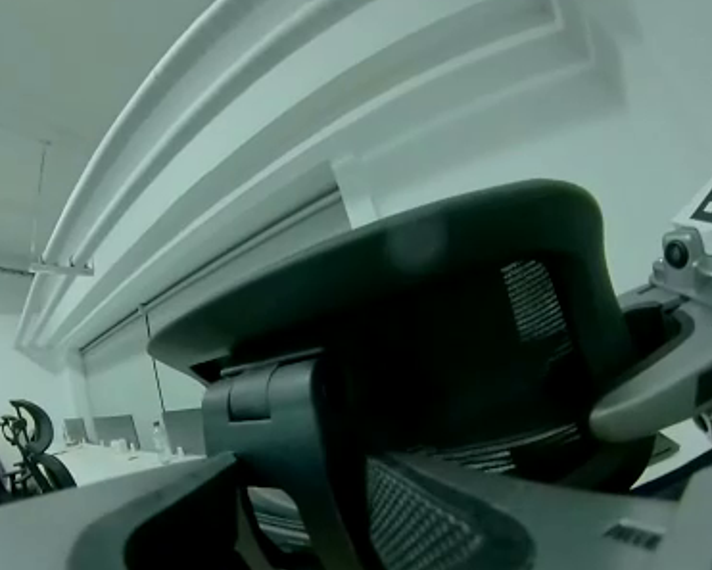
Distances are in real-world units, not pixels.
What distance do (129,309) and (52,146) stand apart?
60.55 inches

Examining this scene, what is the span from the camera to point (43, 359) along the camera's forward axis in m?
2.301

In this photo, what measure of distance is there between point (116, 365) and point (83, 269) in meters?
1.149

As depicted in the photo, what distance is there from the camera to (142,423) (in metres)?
1.762

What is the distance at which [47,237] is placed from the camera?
2.211 metres

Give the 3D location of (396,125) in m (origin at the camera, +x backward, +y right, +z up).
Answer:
(-0.966, 0.153, 0.552)

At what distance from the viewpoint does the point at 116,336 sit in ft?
6.600

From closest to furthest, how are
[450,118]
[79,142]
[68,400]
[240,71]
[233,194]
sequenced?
[240,71]
[450,118]
[233,194]
[79,142]
[68,400]

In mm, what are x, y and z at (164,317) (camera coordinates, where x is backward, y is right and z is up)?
(-1704, -1311, -211)

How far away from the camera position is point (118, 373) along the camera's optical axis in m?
1.965

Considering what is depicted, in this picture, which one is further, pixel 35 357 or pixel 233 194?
pixel 35 357

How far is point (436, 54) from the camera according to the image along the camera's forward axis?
872 mm

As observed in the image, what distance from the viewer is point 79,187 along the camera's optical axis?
846 mm

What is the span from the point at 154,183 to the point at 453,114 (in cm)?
145.5

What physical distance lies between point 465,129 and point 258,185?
825 mm

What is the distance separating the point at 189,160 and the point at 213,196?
0.218 meters

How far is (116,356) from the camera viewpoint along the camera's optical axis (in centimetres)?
200.1

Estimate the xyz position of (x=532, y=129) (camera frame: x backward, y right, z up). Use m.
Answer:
(-0.805, 0.551, 0.473)

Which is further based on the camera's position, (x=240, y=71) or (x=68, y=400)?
(x=68, y=400)

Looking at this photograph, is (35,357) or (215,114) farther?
(35,357)

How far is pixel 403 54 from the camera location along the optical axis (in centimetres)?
86.0

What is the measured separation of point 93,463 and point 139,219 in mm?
1546

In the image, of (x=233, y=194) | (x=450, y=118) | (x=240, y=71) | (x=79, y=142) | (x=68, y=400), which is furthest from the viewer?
(x=68, y=400)
